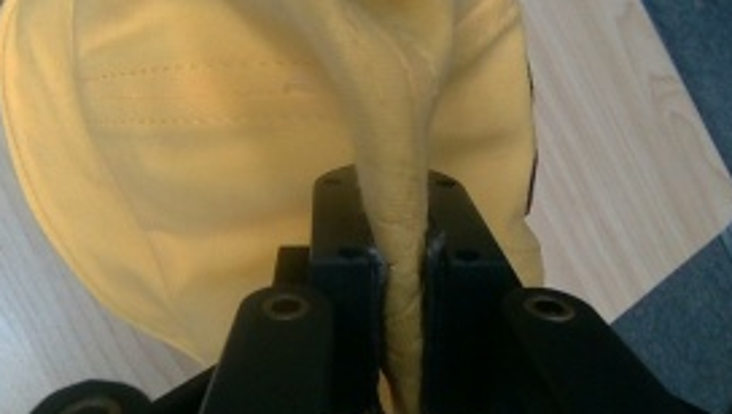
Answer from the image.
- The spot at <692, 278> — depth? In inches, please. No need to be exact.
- 49 inches
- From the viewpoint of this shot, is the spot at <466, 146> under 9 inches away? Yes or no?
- Yes
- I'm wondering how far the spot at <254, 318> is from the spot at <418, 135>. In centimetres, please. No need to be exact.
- 4 centimetres
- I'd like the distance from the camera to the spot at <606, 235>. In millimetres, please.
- 390 millimetres
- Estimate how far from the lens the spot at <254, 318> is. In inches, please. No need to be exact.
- 3 inches
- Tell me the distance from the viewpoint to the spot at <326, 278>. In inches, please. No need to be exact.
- 3 inches
